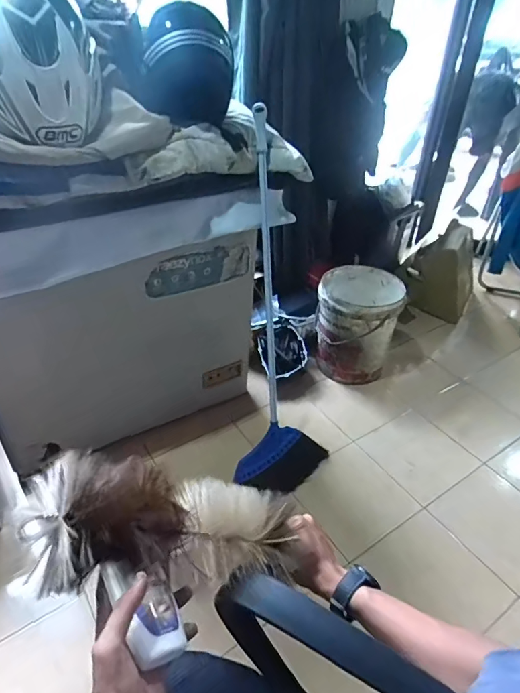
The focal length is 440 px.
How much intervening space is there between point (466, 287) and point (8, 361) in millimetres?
2201

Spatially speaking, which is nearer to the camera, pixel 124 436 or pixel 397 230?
pixel 124 436

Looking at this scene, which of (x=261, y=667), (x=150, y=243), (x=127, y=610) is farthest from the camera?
(x=150, y=243)

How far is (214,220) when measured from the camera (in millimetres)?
1147

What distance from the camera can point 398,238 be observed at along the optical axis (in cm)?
246.2

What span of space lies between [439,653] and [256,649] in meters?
0.232

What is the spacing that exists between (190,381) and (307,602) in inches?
42.76

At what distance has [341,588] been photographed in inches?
22.55

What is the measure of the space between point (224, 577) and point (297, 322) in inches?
58.80

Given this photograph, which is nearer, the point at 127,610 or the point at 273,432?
the point at 127,610

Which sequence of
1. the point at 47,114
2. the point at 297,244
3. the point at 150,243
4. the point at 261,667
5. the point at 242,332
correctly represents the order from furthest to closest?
the point at 297,244, the point at 242,332, the point at 150,243, the point at 47,114, the point at 261,667

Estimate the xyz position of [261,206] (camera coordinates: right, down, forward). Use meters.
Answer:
(0.003, -0.374, 1.184)

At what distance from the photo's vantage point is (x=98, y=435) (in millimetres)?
1449

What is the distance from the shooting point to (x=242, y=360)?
5.389 feet

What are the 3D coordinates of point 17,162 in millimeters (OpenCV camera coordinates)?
(-456, -345, 833)

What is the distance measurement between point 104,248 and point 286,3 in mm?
1178

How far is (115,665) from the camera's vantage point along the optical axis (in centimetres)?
35.5

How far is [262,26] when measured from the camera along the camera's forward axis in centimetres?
156.1

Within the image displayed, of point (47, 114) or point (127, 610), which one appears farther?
point (47, 114)

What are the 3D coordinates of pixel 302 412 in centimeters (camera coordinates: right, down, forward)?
(16.4, 25.5, 171.3)

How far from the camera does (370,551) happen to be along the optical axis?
1261 mm

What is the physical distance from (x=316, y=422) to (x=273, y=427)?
34.9 cm

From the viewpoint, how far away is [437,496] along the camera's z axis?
1.378m
